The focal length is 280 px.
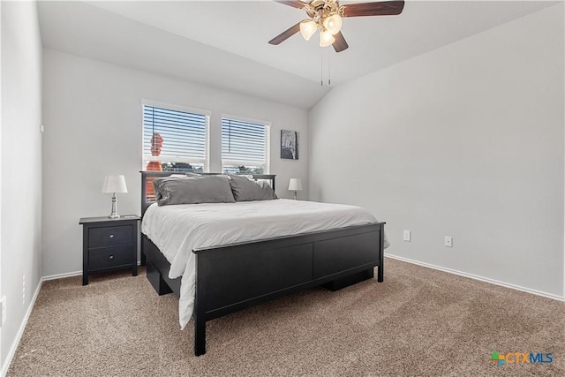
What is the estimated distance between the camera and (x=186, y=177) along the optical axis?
3.26m

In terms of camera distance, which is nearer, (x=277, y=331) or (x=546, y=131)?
(x=277, y=331)

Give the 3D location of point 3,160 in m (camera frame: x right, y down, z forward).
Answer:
(-1.46, -0.15, 1.45)

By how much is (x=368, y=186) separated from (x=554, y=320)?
2.39m

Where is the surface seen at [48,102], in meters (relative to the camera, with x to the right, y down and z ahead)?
(-2.41, -0.89, 2.86)

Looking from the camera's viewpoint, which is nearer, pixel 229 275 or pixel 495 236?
pixel 229 275

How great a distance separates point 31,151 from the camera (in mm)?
2230

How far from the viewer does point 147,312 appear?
220 centimetres

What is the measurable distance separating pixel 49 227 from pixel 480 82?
478cm

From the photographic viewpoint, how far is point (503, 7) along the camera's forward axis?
255 centimetres

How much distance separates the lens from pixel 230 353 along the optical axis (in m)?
1.67

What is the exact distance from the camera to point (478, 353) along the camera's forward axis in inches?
66.4

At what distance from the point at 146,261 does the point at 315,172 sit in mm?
3033

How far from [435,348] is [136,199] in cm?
332

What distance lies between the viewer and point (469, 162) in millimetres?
3049

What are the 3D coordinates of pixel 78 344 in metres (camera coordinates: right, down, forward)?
(-1.29, 0.99, 1.75)

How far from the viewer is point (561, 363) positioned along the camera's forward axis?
160cm

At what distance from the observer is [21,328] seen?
1.86 m

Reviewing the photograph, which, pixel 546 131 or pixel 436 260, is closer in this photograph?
pixel 546 131

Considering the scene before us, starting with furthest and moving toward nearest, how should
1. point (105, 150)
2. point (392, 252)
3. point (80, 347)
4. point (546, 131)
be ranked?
point (392, 252), point (105, 150), point (546, 131), point (80, 347)

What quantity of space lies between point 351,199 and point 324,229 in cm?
210

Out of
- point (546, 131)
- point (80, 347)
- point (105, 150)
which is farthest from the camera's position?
point (105, 150)

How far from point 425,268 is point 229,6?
356 centimetres
